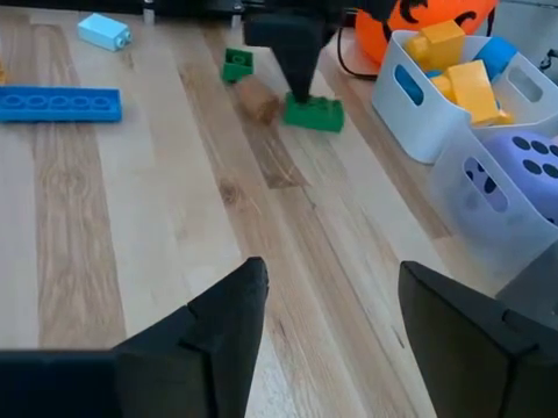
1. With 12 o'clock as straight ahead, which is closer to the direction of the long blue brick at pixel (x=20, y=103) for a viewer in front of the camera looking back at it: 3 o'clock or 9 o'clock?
3 o'clock
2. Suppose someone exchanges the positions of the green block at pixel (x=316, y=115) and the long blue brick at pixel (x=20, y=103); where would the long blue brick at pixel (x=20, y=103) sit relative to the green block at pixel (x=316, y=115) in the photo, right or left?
right
